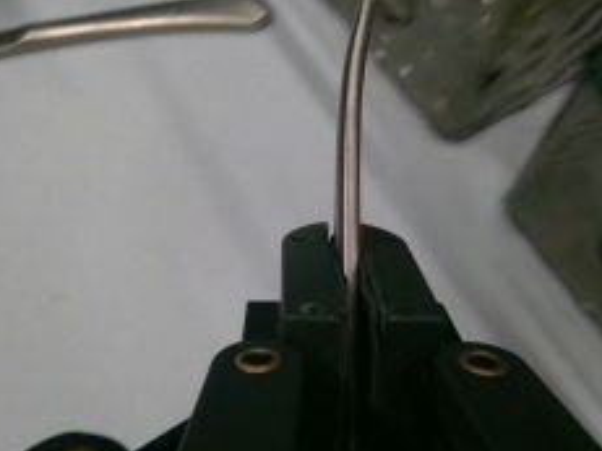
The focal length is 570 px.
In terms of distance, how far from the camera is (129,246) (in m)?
0.20

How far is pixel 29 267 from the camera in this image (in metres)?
0.20

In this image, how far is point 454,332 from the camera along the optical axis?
3.07 inches

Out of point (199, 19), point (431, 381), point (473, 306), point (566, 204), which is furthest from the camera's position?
point (199, 19)

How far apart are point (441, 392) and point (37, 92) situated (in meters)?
0.23

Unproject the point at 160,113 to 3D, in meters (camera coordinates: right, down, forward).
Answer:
(-0.058, -0.046, 0.229)

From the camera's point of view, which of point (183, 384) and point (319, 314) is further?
point (183, 384)

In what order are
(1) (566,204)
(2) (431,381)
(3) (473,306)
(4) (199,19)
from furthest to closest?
1. (4) (199,19)
2. (3) (473,306)
3. (1) (566,204)
4. (2) (431,381)

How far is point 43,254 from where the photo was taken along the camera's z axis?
0.21 meters

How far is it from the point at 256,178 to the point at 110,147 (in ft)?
0.20

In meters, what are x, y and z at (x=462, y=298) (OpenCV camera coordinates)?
(0.053, 0.024, 0.190)

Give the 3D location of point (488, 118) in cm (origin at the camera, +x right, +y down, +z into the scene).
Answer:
(6.8, -3.9, 21.0)

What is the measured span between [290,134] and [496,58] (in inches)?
3.15

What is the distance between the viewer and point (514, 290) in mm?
190

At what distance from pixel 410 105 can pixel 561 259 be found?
0.267ft

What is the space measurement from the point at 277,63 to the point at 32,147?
10.6 cm

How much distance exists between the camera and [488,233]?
19.9 cm

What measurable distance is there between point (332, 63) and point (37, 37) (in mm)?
130

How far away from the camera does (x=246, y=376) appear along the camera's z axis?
0.07 metres

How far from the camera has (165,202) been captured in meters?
0.21

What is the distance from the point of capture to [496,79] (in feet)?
0.61

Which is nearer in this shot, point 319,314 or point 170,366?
point 319,314

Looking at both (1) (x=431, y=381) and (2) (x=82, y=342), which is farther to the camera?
(2) (x=82, y=342)
